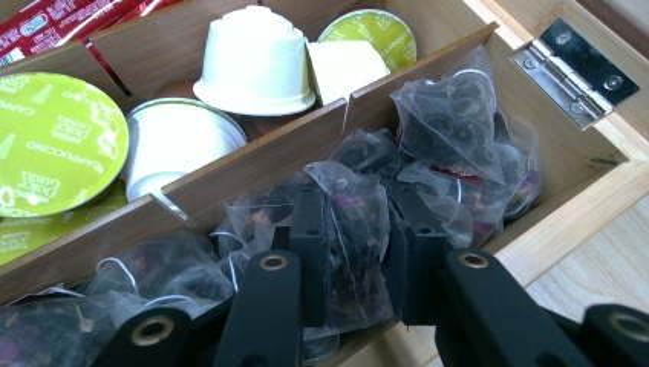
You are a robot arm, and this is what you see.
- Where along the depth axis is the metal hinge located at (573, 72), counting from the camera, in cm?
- roughly 12.4 cm
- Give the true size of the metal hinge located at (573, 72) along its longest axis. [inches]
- roughly 1.4 in
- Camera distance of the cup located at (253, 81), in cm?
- roughly 12.7 cm
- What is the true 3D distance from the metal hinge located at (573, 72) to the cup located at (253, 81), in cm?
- roughly 12.1 cm
